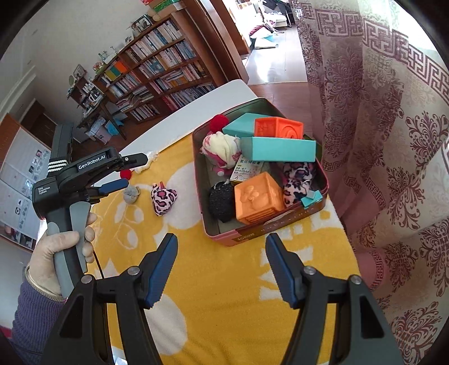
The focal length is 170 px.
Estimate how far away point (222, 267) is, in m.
0.25
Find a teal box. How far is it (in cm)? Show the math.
Pixel: (256, 148)
Endpoints: (277, 161), (278, 137)
Apparent span = sqrt((278 - 277)^2 + (161 - 137)^2) = 24 px
Physical span ≈ 2.8 cm
Depth = focal length * physical span / apparent span = 170 * 2.8 / 24 = 19.8 cm
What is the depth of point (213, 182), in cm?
33.4
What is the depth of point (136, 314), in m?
0.05
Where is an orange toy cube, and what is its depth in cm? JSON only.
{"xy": [278, 127], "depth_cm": 20.0}
